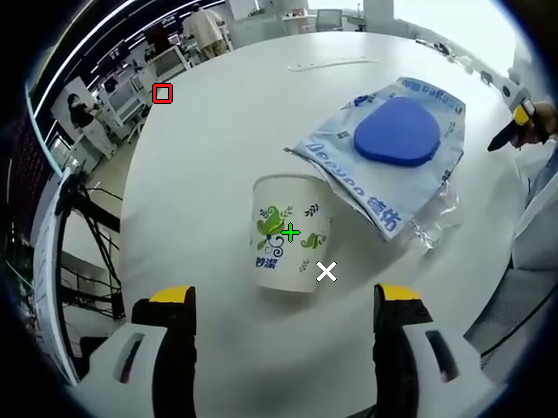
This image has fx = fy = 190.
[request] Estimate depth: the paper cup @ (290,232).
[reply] approximately 11.9 cm
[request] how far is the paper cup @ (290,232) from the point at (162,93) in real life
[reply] approximately 80.5 cm
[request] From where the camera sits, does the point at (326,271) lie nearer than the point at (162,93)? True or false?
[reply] true
